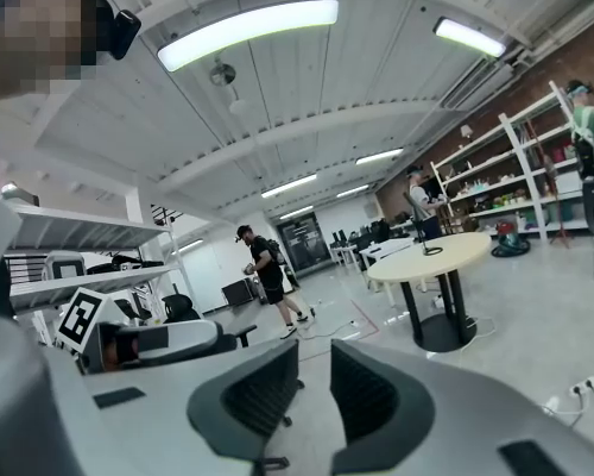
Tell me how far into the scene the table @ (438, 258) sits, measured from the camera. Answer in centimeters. 89.1
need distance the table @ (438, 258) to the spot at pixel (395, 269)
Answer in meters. 0.300
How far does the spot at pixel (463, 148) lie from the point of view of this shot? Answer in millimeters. 2255
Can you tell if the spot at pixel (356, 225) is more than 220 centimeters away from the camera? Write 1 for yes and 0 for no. 1
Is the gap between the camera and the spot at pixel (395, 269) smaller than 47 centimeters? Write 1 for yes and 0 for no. 0
